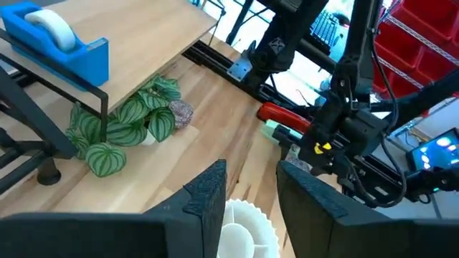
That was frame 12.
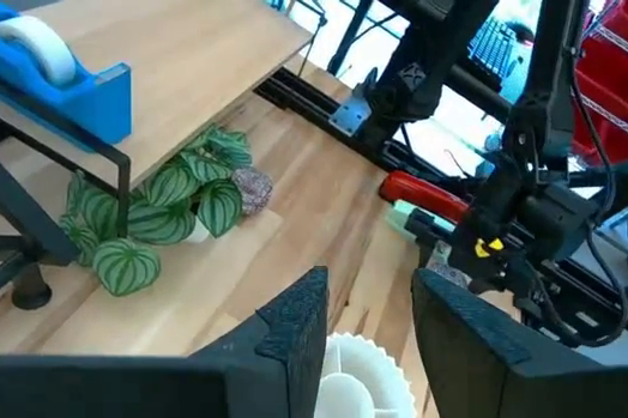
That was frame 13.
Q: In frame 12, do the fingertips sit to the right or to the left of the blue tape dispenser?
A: right
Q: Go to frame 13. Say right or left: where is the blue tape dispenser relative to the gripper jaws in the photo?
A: left
